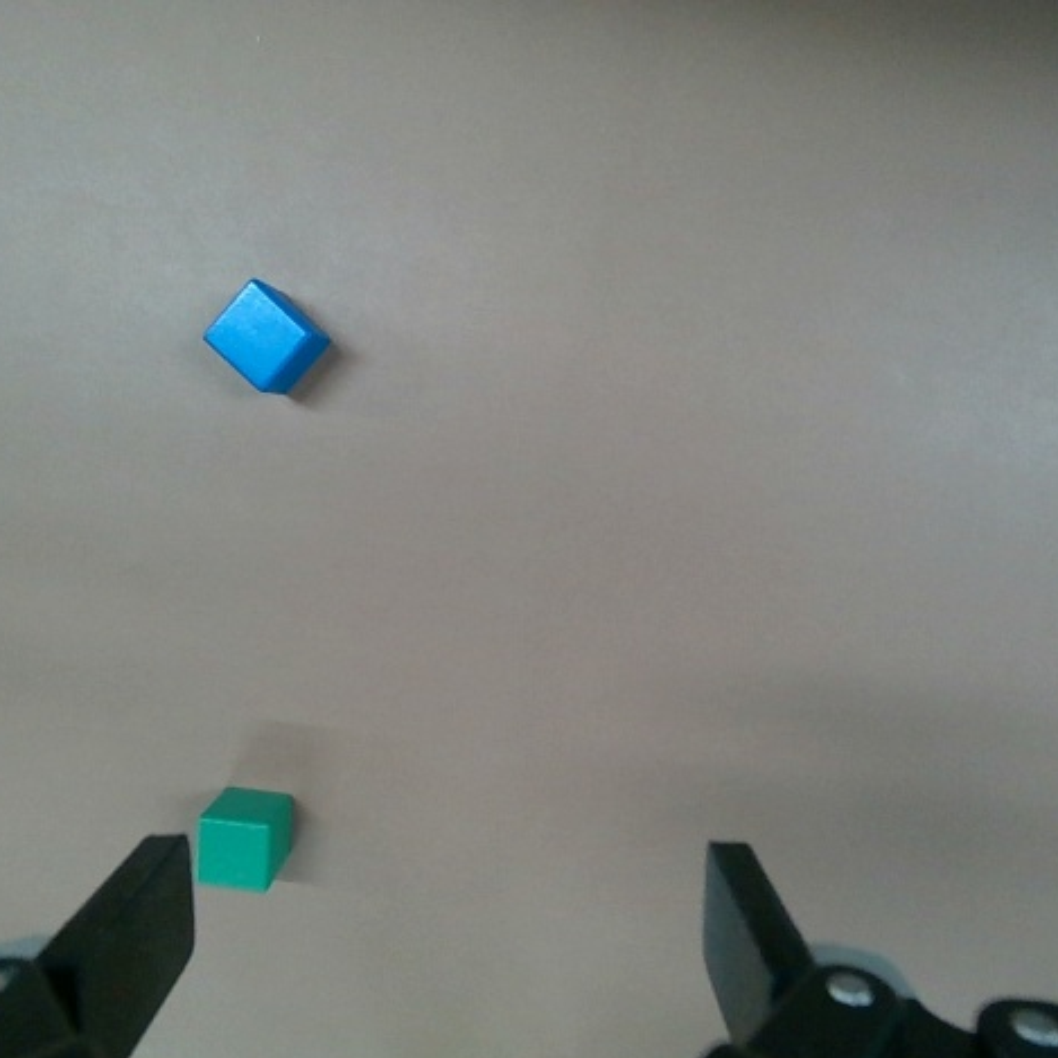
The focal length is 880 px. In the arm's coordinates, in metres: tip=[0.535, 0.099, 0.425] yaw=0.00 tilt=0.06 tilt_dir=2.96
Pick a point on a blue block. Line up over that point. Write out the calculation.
Blue block: pixel (262, 332)
Spot straight below the gripper: (528, 565)
Error right in the image: about -0.158 m
Error up in the image: about 0.150 m
Image right, in the arm's axes = (cos(yaw), sin(yaw)) = (cos(0.00), sin(0.00)) = (1.000, 0.000)
Image up, in the arm's axes = (-sin(yaw), cos(yaw)) = (0.000, 1.000)
Move = error right * image right + error up * image up = -0.158 * (1.000, 0.000) + 0.150 * (0.000, 1.000) = (-0.158, 0.150) m
Goal = tip + move = (0.535, 0.099) + (-0.158, 0.150) = (0.377, 0.249) m
Distance to move = sqrt((-0.158)^2 + 0.150^2) = 0.218 m
Lined up to begin with (within 0.02 m)? 0.218 >= 0.02, so no
